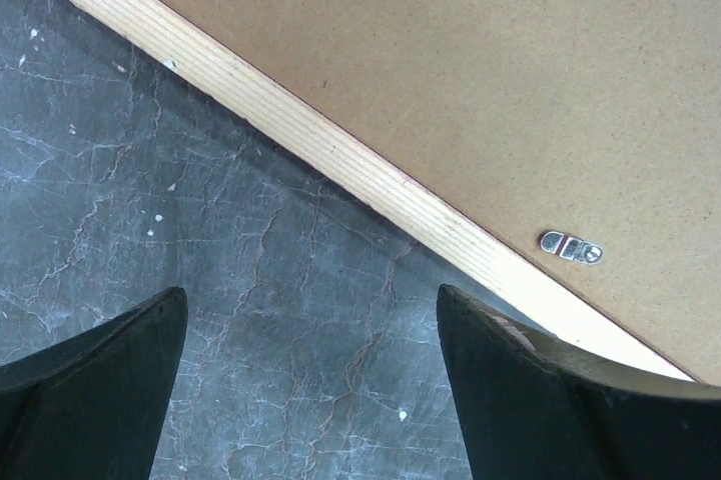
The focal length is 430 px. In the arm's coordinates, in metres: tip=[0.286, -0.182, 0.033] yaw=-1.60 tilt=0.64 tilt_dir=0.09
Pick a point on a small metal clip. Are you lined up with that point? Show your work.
Small metal clip: pixel (563, 245)
Where the gripper would land if lowered straight down: (315, 273)
Error right in the image ≈ 0.088 m
Error up in the image ≈ 0.016 m
Image right, in the arm's axes = (cos(yaw), sin(yaw)) = (cos(-1.60), sin(-1.60)) = (-0.029, -1.000)
Image up, in the arm's axes = (-sin(yaw), cos(yaw)) = (1.000, -0.029)
Move = error right × image right + error up × image up = 0.088 × (-0.029, -1.000) + 0.016 × (1.000, -0.029) = (0.013, -0.088) m
Target = tip + move = (0.286, -0.182) + (0.013, -0.088) = (0.299, -0.270) m
Distance to move = √(0.013² + (-0.088)²) = 0.089 m
Lined up (within 0.02 m)? 0.089 ≥ 0.02, so no
